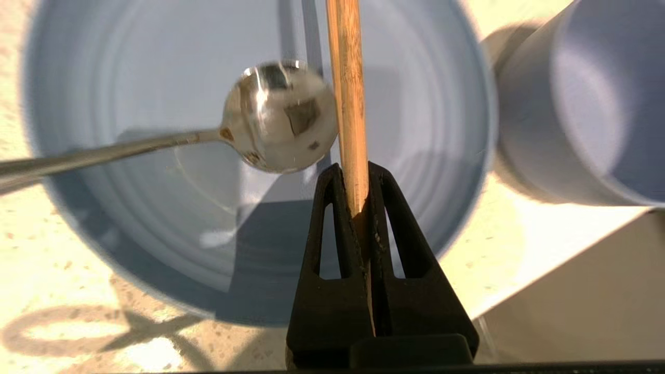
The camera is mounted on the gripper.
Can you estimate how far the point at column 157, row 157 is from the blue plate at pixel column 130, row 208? My estimate is 0.026 m.
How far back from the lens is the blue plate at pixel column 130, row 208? Estimated at 0.150 m.
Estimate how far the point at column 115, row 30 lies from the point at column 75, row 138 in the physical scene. Best guess: 0.055 m.
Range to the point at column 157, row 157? 0.160 m or so.
